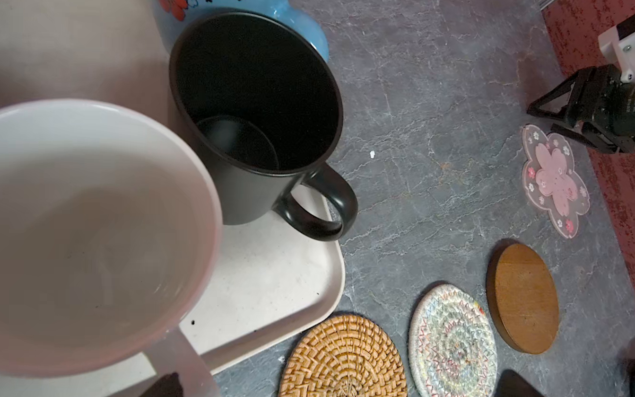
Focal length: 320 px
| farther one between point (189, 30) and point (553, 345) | Point (553, 345). |
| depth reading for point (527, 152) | 42 centimeters. |
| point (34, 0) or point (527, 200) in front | Point (34, 0). |
